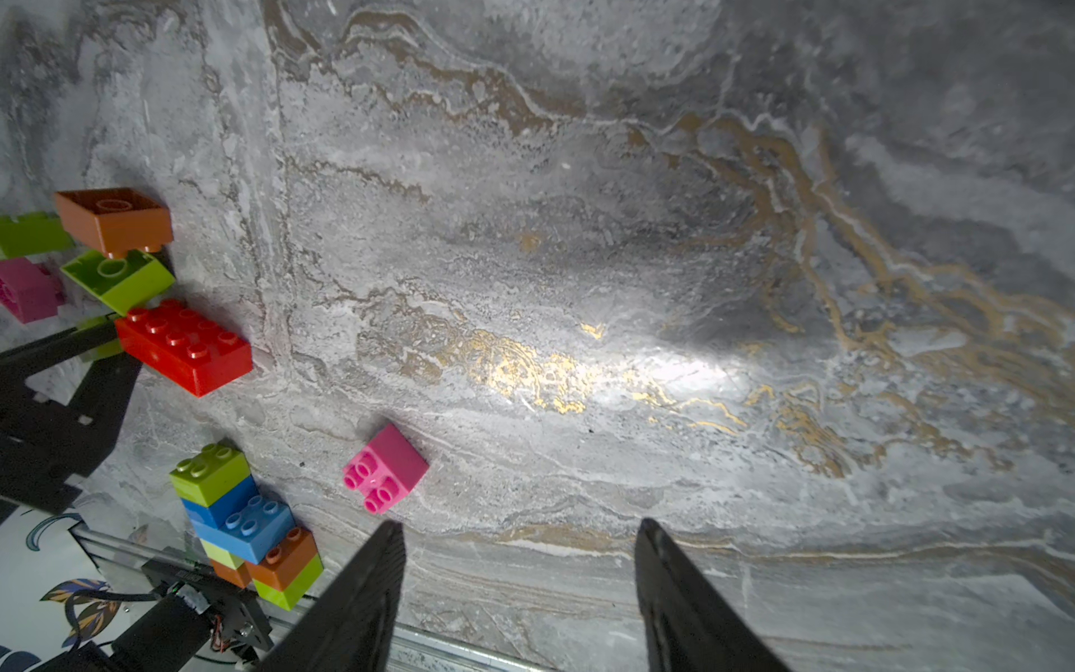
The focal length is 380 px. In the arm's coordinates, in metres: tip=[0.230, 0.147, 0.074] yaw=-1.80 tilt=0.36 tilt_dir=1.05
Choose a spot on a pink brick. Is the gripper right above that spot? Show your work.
Pink brick: pixel (386, 470)
Going straight down, the gripper lands at: (581, 401)
Gap right in the picture ≈ -0.092 m
Gap up in the picture ≈ -0.047 m
Picture right, in the arm's axes = (cos(yaw), sin(yaw)) = (cos(-1.80), sin(-1.80)) = (-0.227, -0.974)
Picture up, in the arm's axes = (-sin(yaw), cos(yaw)) = (0.974, -0.227)
Move = gap right × picture right + gap up × picture up = -0.092 × (-0.227, -0.974) + (-0.047) × (0.974, -0.227) = (-0.025, 0.100) m
Target = tip + move = (0.230, 0.147) + (-0.025, 0.100) = (0.205, 0.247) m
Distance to move = √((-0.025)² + 0.100²) = 0.103 m
Lined up (within 0.02 m)? 0.103 ≥ 0.02, so no
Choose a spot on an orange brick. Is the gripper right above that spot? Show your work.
Orange brick: pixel (285, 561)
Going straight down, the gripper lands at: (581, 401)
Gap right in the picture ≈ -0.195 m
Gap up in the picture ≈ -0.152 m
Picture right, in the arm's axes = (cos(yaw), sin(yaw)) = (cos(-1.80), sin(-1.80)) = (-0.227, -0.974)
Picture up, in the arm's axes = (-sin(yaw), cos(yaw)) = (0.974, -0.227)
Move = gap right × picture right + gap up × picture up = -0.195 × (-0.227, -0.974) + (-0.152) × (0.974, -0.227) = (-0.104, 0.224) m
Target = tip + move = (0.230, 0.147) + (-0.104, 0.224) = (0.126, 0.371) m
Distance to move = √((-0.104)² + 0.224²) = 0.247 m
Lined up (within 0.02 m)? 0.247 ≥ 0.02, so no
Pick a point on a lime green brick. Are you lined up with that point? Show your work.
Lime green brick: pixel (207, 474)
Going straight down, the gripper lands at: (581, 401)
Gap right in the picture ≈ -0.246 m
Gap up in the picture ≈ -0.094 m
Picture right, in the arm's axes = (cos(yaw), sin(yaw)) = (cos(-1.80), sin(-1.80)) = (-0.227, -0.974)
Picture up, in the arm's axes = (-sin(yaw), cos(yaw)) = (0.974, -0.227)
Move = gap right × picture right + gap up × picture up = -0.246 × (-0.227, -0.974) + (-0.094) × (0.974, -0.227) = (-0.036, 0.261) m
Target = tip + move = (0.230, 0.147) + (-0.036, 0.261) = (0.194, 0.408) m
Distance to move = √((-0.036)² + 0.261²) = 0.263 m
Lined up (within 0.02 m)? 0.263 ≥ 0.02, so no
